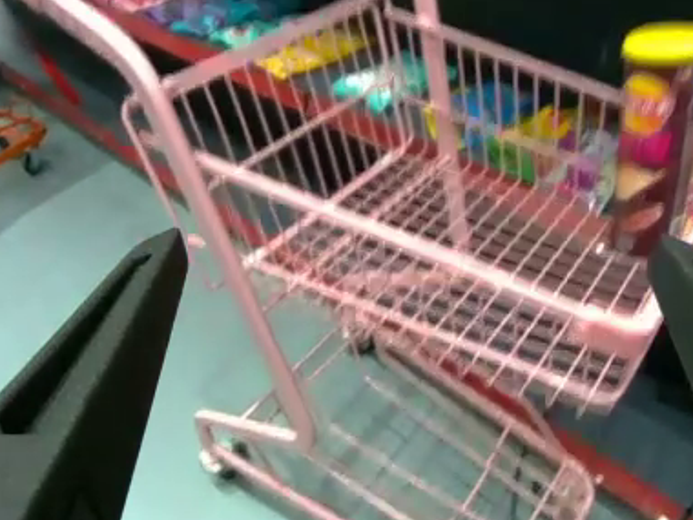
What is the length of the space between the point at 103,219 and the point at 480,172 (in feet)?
3.886

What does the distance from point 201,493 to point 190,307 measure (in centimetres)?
45.5

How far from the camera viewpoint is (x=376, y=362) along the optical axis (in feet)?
3.949

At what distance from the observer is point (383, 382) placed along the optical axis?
1.168m

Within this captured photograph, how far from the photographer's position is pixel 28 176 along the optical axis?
1866mm

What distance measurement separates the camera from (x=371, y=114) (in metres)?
1.051

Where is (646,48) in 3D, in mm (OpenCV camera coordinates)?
(255, -179, 488)

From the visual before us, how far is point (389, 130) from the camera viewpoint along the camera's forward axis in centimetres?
101.9

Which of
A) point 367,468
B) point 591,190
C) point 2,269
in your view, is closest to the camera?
point 591,190

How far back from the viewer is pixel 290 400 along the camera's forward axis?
705 mm

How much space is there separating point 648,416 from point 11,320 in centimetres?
142.3

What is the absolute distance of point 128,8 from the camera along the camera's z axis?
144.7 centimetres

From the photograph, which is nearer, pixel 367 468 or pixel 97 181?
pixel 367 468

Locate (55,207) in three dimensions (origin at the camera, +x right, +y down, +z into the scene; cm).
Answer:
(-83.5, -15.1, 175.6)

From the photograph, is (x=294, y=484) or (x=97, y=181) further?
(x=97, y=181)

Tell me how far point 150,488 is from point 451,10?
1058 millimetres

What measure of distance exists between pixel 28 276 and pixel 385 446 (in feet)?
3.491

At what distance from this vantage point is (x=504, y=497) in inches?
38.24

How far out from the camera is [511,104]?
3.309 feet

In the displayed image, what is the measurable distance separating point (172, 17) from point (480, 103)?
76.0cm

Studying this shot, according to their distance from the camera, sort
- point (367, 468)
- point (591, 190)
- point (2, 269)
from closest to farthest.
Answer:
point (591, 190) < point (367, 468) < point (2, 269)

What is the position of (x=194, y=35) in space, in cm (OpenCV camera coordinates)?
(-32.6, -48.7, 131.7)
